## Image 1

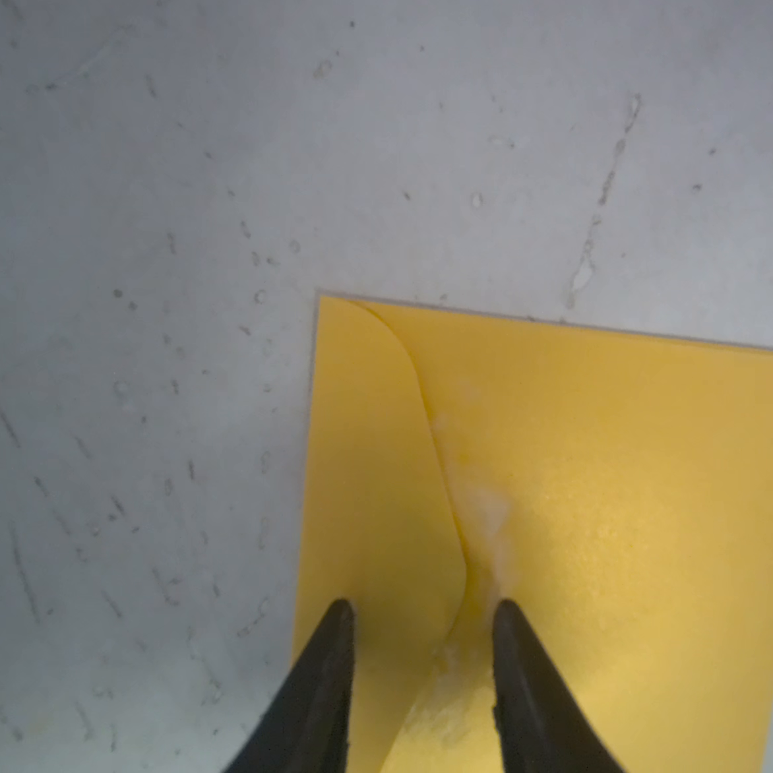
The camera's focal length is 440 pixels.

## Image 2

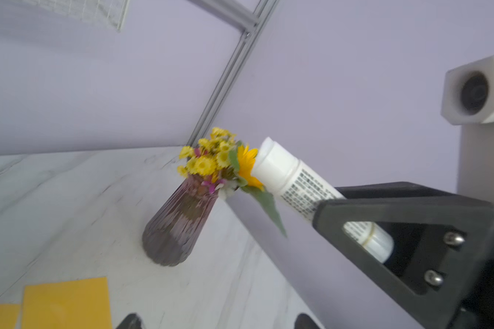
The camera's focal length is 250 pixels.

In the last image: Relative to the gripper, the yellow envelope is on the left.
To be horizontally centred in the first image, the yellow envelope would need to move left.
